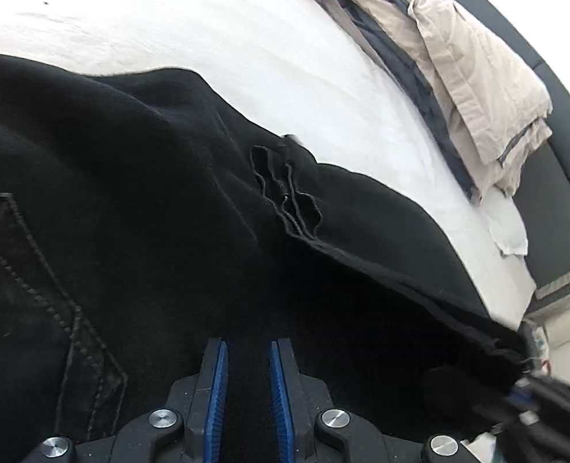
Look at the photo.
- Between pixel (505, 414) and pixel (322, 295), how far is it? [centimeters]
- 9.4 cm
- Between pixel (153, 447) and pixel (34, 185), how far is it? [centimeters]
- 8.5 cm
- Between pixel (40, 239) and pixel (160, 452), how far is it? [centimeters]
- 7.4 cm
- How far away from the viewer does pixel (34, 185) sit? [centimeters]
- 9.1 cm
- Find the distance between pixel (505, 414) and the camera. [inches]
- 3.5 in
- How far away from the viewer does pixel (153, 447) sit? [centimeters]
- 6.1 cm
